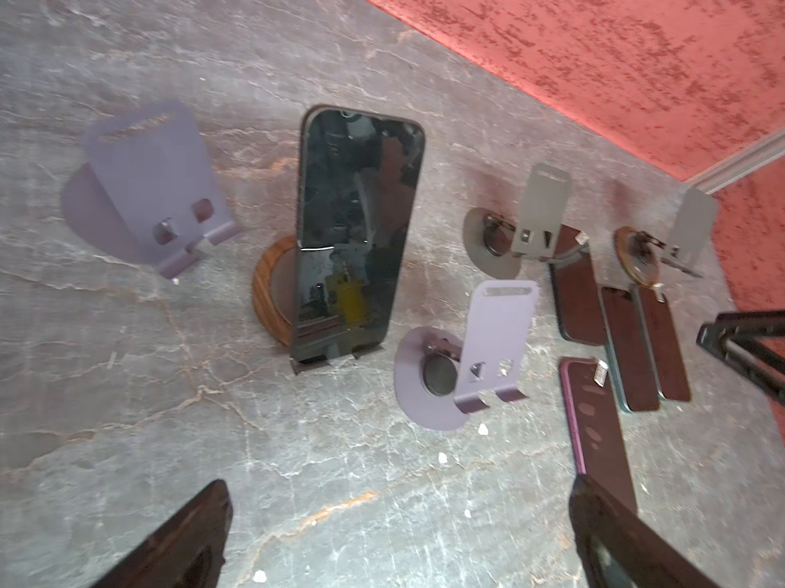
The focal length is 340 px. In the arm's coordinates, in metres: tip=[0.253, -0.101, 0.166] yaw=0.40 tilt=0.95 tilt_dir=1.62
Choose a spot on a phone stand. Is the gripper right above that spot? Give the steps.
Phone stand: at (268, 294)
Spot straight below the gripper: (291, 477)
Offset right in the picture ≈ -0.032 m
Offset up in the picture ≈ 0.114 m
Picture right, in the arm's axes = (cos(yaw), sin(yaw)) = (cos(0.40), sin(0.40)) = (0.921, 0.389)
Picture up, in the arm's axes = (-sin(yaw), cos(yaw)) = (-0.389, 0.921)
Move = offset right * picture right + offset up * picture up = -0.032 * (0.921, 0.389) + 0.114 * (-0.389, 0.921) = (-0.074, 0.093) m
Goal = tip + move = (0.253, -0.101) + (-0.074, 0.093) = (0.179, -0.008) m
Distance to move = sqrt((-0.074)^2 + 0.093^2) = 0.119 m
Lined up (within 0.02 m)? 0.119 >= 0.02, so no
